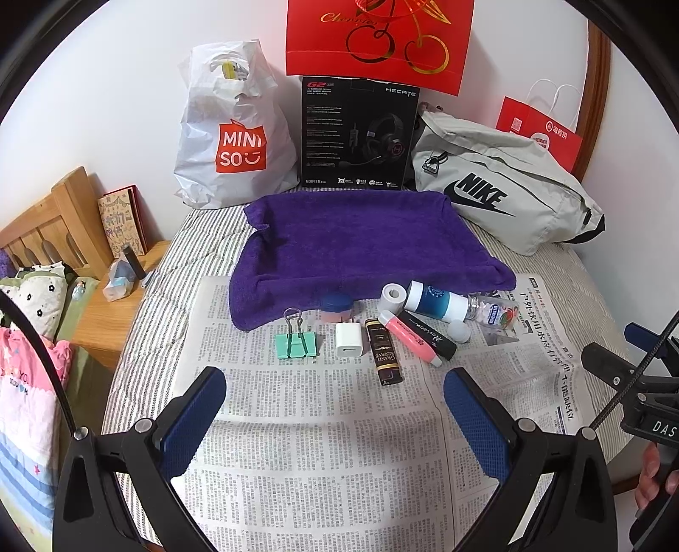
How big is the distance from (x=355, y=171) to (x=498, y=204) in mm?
284

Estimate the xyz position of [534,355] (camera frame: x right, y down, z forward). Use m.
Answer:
(0.268, 0.082, 0.268)

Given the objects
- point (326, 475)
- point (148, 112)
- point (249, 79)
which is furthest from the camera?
point (148, 112)

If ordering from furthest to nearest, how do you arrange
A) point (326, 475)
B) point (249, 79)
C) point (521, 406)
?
point (249, 79)
point (521, 406)
point (326, 475)

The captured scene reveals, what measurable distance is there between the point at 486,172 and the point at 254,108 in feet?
1.34

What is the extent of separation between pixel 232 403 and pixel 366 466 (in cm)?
14.0

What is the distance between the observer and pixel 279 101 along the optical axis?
0.39 m

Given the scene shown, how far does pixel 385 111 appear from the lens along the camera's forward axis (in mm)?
379

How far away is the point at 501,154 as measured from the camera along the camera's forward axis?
365 millimetres

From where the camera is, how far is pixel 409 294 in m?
0.29

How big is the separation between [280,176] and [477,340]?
16.83 inches

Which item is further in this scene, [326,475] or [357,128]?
[357,128]

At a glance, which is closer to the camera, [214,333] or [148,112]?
[214,333]

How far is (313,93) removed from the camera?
35.0cm

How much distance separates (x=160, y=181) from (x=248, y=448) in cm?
68.6

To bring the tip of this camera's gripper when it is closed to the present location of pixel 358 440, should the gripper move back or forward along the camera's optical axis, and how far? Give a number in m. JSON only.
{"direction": "forward", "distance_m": 0.070}

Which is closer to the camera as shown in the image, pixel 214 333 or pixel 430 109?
pixel 214 333

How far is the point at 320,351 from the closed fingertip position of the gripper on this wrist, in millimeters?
149

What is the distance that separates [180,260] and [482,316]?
0.45 m

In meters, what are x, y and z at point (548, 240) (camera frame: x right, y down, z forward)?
(0.439, -0.110, 0.393)

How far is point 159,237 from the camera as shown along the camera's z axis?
0.68 meters

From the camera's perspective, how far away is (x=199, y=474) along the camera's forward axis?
17.3 centimetres

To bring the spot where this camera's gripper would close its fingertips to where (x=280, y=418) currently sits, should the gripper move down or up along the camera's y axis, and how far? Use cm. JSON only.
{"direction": "down", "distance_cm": 8.1}

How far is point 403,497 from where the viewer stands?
17.0cm

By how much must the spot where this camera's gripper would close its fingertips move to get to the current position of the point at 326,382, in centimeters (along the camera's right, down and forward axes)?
(-0.8, 5.3, 12.0)

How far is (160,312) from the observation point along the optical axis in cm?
29.5

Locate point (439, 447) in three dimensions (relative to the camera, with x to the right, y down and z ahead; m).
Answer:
(0.097, 0.142, 0.198)
